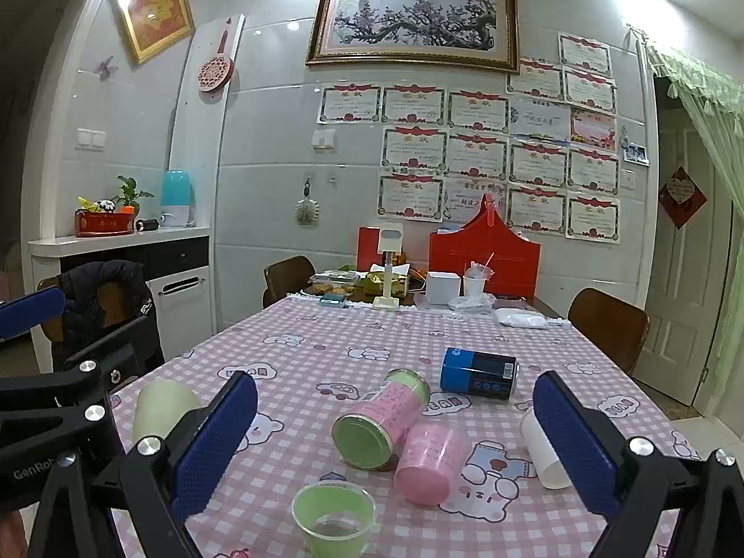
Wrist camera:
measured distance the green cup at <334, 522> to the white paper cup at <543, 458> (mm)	211
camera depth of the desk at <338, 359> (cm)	60
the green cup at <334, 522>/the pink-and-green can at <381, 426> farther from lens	pink-and-green can
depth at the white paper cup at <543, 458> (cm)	29
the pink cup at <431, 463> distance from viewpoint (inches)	11
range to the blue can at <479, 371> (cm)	47
